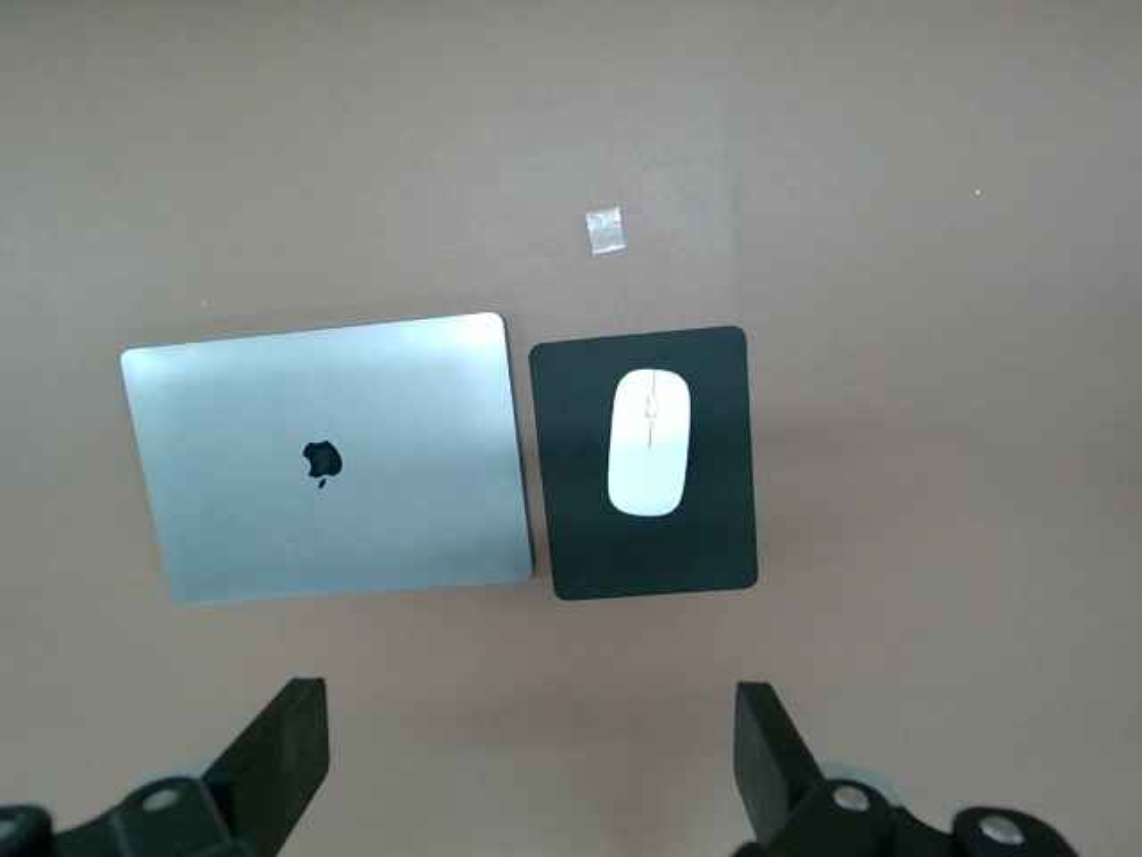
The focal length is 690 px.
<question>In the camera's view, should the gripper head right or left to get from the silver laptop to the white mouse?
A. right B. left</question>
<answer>A. right</answer>
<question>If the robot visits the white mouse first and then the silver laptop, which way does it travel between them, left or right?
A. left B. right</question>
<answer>A. left</answer>
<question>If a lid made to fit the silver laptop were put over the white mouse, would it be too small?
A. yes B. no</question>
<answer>B. no</answer>
